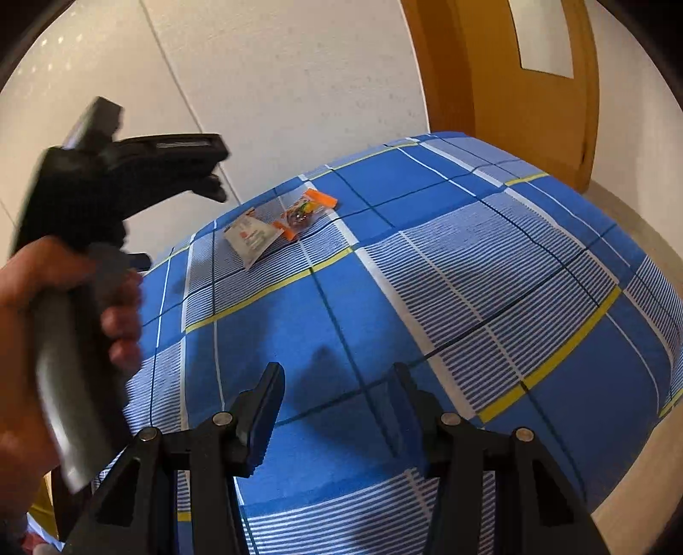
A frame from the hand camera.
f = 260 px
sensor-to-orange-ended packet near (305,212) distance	0.239 m.
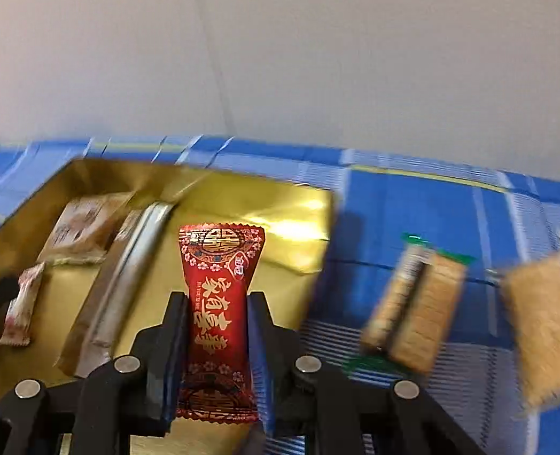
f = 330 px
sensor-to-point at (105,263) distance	0.237 m.
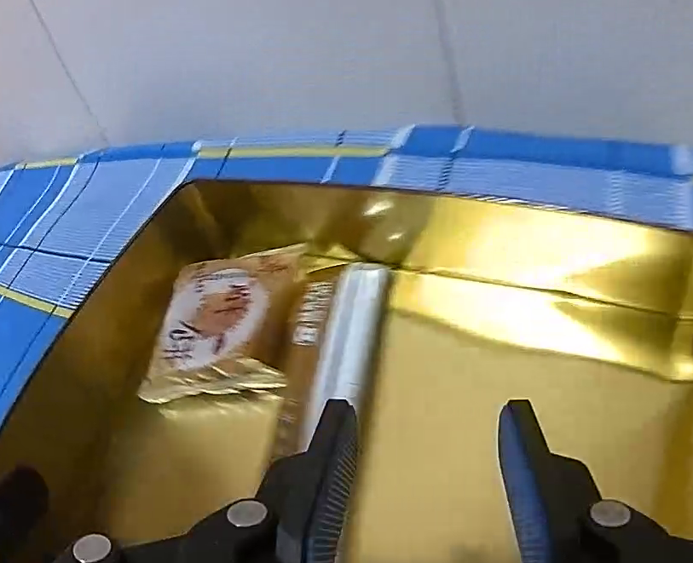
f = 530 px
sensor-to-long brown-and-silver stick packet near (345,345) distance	0.226 m.
